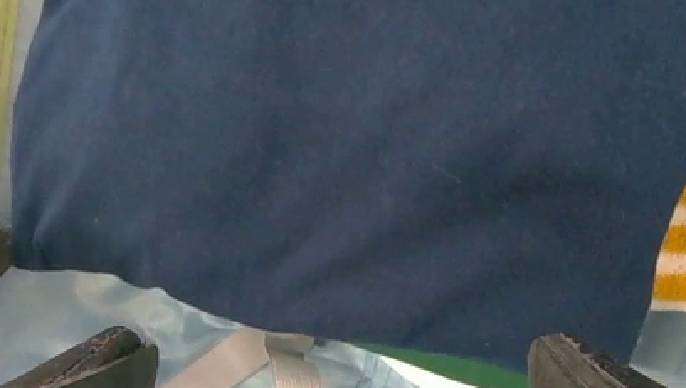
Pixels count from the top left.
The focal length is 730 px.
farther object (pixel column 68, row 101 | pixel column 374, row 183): Pixel column 68, row 101.
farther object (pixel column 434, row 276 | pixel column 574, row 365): Pixel column 434, row 276.
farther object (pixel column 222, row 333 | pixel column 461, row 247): Pixel column 222, row 333.
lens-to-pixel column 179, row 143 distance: 10.6 inches.
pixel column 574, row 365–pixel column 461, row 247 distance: 4.1 inches.
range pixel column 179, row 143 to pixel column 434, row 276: 4.2 inches.
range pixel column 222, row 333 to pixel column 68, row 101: 6.0 inches.
